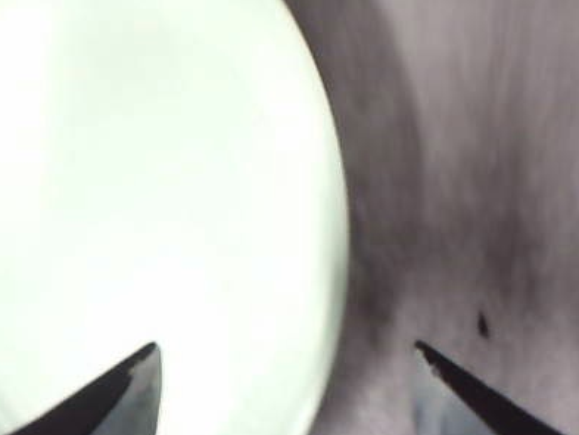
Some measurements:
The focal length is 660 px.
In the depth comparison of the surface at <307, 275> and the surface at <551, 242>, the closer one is the surface at <551, 242>.
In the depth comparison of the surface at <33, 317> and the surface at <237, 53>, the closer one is the surface at <237, 53>.
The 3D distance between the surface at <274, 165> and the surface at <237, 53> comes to 39 mm.
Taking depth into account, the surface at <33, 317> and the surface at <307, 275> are 117 mm apart.
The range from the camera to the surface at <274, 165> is 196 mm.
